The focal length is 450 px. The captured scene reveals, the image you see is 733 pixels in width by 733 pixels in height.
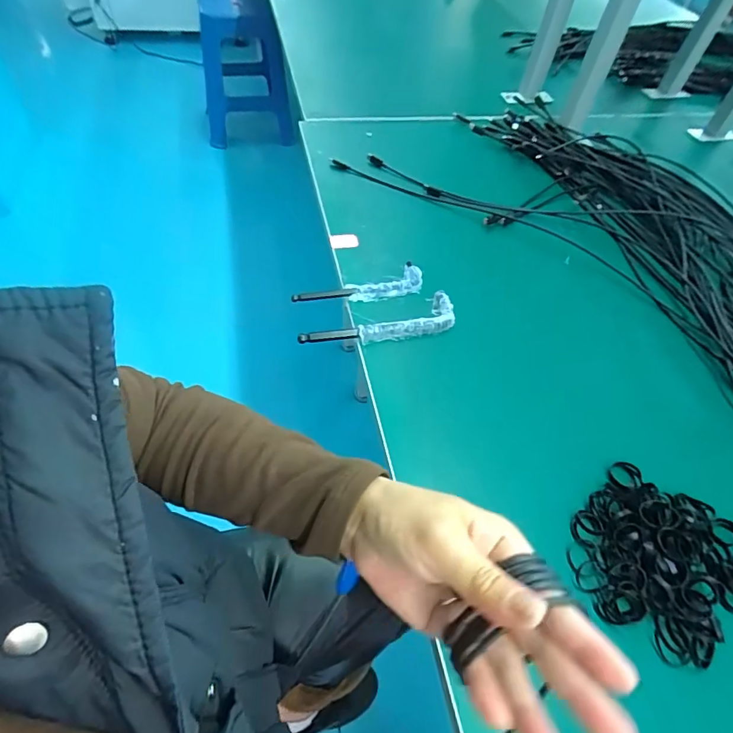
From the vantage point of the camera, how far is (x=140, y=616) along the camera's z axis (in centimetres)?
13.4

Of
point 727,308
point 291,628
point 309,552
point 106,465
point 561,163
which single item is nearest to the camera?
point 106,465

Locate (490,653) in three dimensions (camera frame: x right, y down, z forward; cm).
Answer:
(6.1, 14.1, 22.0)

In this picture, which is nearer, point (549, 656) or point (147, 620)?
point (147, 620)

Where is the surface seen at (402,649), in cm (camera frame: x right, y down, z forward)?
(6.4, 50.6, 80.3)

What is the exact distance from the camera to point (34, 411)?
123mm

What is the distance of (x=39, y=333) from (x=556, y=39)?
40.32 inches

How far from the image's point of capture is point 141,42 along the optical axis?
216.9 cm

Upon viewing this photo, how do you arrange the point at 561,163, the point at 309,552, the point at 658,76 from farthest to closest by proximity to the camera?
the point at 658,76 > the point at 561,163 > the point at 309,552

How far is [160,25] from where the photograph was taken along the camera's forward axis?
205.2cm

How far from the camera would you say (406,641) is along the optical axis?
2.654 ft

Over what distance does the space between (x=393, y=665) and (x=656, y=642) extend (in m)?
0.575

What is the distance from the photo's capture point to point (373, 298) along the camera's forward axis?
524 millimetres

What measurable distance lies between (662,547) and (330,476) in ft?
0.920

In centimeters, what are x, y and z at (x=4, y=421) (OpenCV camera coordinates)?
(-9.6, 1.5, 11.9)

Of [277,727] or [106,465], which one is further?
[277,727]

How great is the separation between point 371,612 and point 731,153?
1019 millimetres

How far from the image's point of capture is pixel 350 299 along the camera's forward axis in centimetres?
51.9

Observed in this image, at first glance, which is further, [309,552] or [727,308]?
[727,308]

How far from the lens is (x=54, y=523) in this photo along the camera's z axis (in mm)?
120

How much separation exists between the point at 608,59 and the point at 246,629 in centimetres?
91.4

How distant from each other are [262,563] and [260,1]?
5.874ft

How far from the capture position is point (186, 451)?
31.4 centimetres
